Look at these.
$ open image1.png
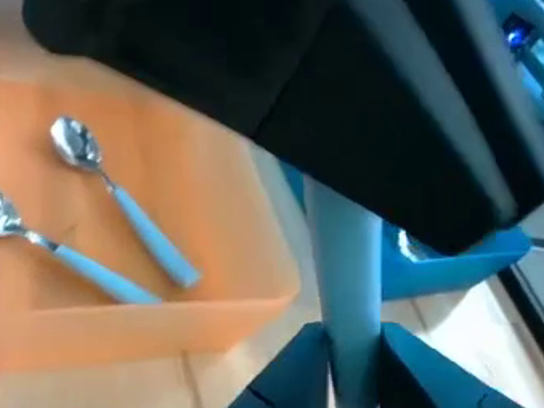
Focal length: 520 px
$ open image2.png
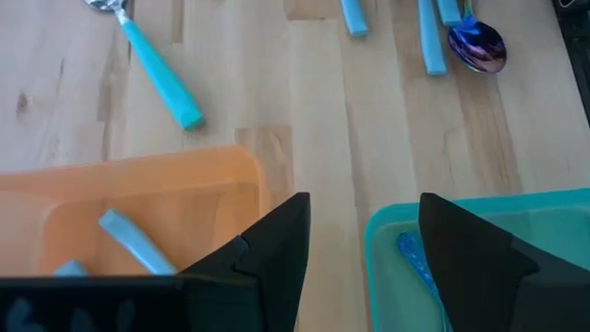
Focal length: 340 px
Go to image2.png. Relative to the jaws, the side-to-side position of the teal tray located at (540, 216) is 14 cm right.
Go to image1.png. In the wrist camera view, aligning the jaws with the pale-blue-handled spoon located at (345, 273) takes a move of 1 cm left and 2 cm up.
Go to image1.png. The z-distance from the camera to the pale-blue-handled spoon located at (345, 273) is 10 cm.
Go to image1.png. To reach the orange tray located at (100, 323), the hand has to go left.
